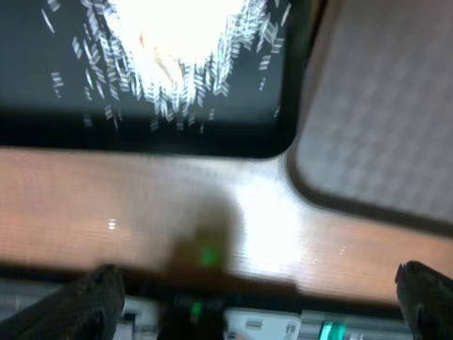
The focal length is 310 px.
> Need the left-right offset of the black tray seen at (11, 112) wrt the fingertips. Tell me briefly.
Close to 7.3 inches to the left.
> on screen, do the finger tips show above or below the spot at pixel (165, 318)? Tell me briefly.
The finger tips appear above the spot at pixel (165, 318) in the 2D image.
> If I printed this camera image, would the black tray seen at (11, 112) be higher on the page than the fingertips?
Yes.
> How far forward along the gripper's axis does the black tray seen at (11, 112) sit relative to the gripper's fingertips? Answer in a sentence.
The black tray seen at (11, 112) is 6.1 inches ahead.
